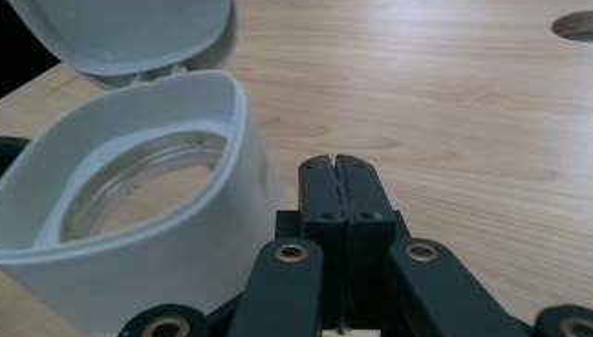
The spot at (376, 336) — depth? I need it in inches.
Somewhere near 6.4 inches.
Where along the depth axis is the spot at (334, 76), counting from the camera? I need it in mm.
Somewhere near 323 millimeters.
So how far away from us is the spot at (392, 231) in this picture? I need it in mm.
77 millimeters or so.
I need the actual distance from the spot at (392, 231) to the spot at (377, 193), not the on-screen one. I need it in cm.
Estimated: 1.2 centimeters.
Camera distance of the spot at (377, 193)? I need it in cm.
Close to 8.7 centimeters.
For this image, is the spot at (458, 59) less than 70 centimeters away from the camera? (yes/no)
yes
